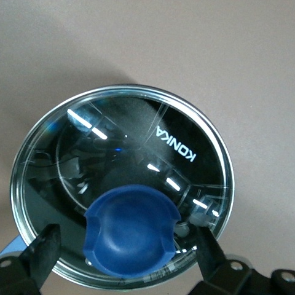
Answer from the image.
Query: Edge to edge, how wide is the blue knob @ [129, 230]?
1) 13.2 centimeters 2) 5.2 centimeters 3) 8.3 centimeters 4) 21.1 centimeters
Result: 2)
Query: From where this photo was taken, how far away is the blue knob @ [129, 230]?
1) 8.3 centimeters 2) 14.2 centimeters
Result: 2)
